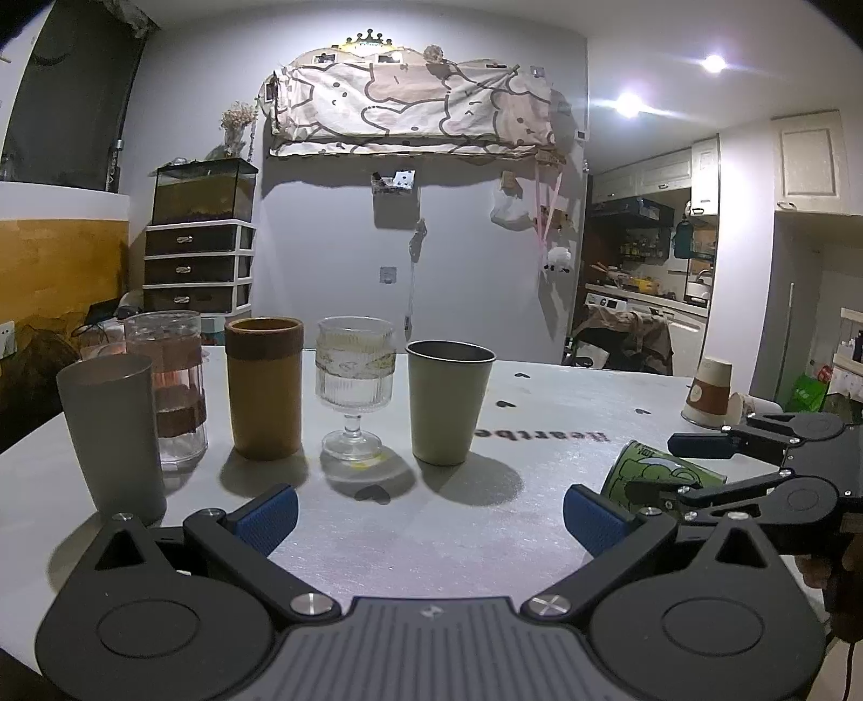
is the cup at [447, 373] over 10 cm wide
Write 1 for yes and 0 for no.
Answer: 0
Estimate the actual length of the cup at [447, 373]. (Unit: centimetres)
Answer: 12.2 cm
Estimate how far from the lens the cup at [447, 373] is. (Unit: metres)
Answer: 0.336 m
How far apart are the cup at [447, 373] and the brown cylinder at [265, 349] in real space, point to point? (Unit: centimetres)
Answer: 15.4 cm
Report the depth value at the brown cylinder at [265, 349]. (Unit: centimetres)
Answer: 31.2 cm
